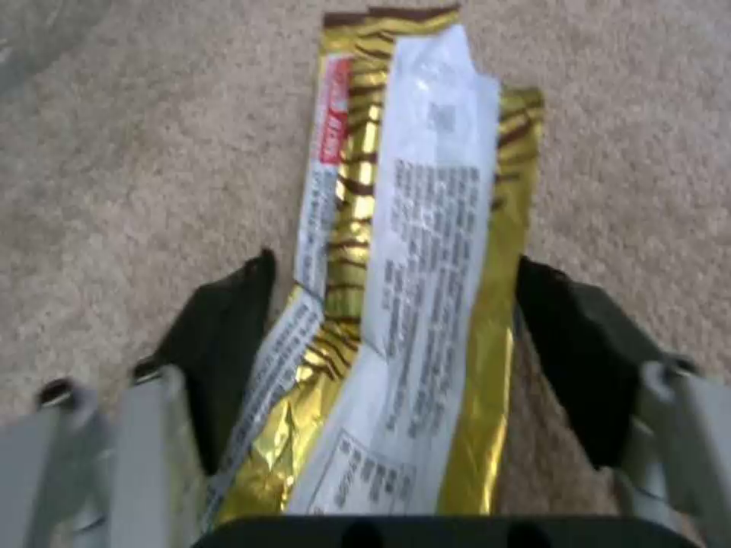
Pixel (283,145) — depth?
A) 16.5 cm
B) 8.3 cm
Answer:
A
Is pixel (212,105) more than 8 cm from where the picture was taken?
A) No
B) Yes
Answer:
B
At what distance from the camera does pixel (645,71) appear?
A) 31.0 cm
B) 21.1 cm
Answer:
B
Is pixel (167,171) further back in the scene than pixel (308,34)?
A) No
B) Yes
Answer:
A
